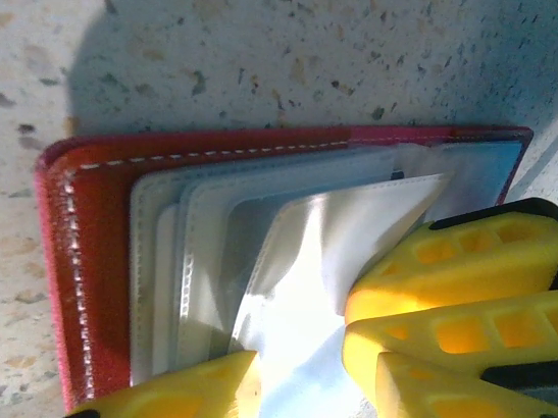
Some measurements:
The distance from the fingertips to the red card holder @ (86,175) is 65mm.
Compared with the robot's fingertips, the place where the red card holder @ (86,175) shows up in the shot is higher.
